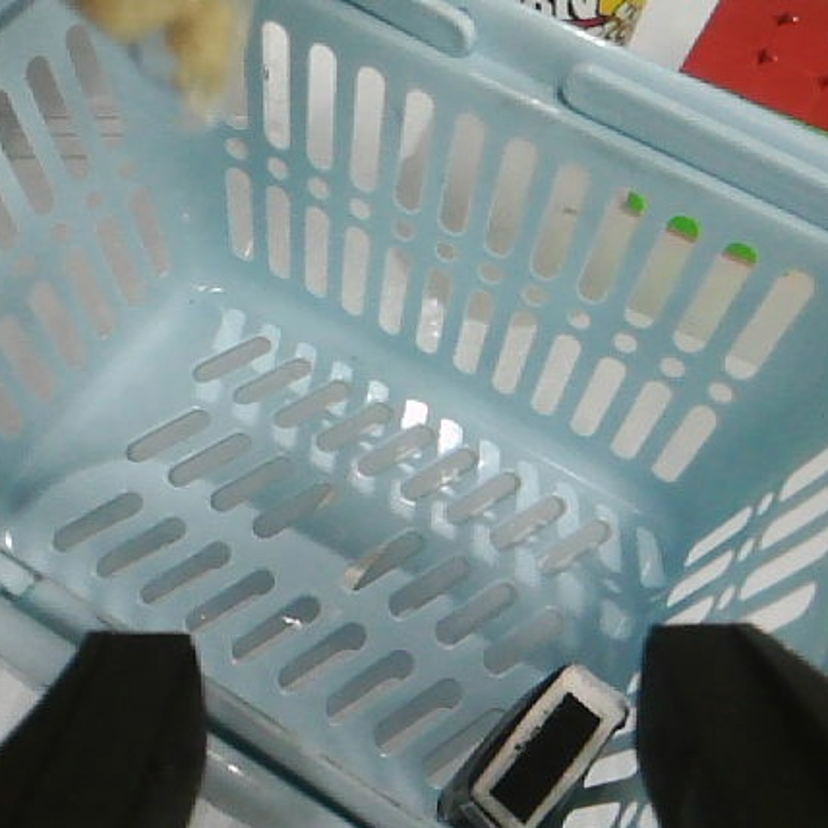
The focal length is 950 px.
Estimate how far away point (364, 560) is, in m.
0.396
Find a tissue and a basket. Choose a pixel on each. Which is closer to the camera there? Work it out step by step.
Tissue: at (544, 757), depth: about 29.5 cm
Basket: at (366, 235), depth: about 38.0 cm
Compare the depths: 29.5 < 38.0
Answer: tissue
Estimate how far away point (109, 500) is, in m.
0.399
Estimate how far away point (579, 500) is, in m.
0.415
